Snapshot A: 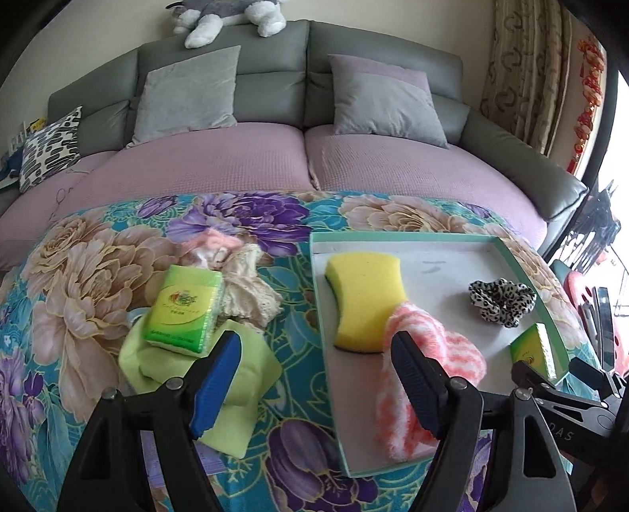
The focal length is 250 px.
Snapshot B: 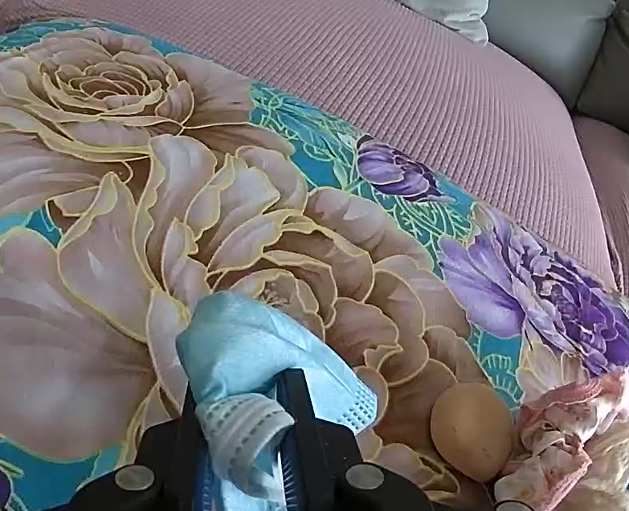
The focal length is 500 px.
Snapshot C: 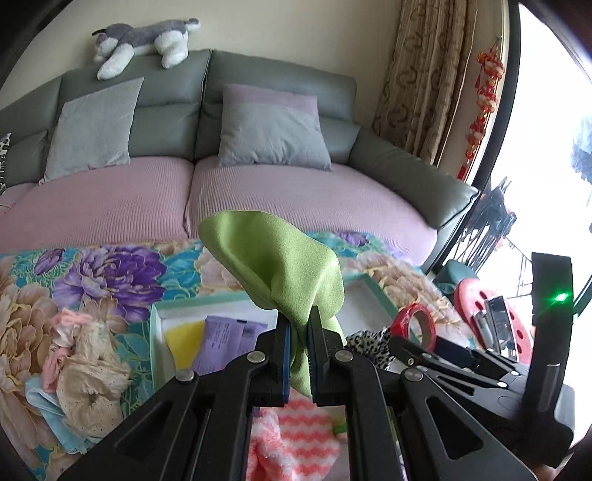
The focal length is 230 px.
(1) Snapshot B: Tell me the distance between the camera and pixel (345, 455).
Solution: 85 millimeters
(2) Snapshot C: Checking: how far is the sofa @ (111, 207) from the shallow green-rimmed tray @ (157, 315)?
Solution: 340 millimeters
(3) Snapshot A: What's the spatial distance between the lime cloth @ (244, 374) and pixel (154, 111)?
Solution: 890 millimeters
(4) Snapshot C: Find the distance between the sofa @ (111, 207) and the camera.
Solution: 371 millimeters
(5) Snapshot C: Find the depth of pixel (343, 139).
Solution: 993 millimeters
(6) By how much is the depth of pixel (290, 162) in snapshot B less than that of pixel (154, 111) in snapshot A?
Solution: 269 millimeters
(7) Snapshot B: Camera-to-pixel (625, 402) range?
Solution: 203 millimeters
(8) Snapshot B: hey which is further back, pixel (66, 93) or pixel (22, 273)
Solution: Pixel (66, 93)
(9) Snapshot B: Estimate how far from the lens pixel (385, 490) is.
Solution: 72 millimeters
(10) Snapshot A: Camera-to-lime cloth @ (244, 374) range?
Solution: 154 millimeters
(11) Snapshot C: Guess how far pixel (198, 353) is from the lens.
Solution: 163 millimeters
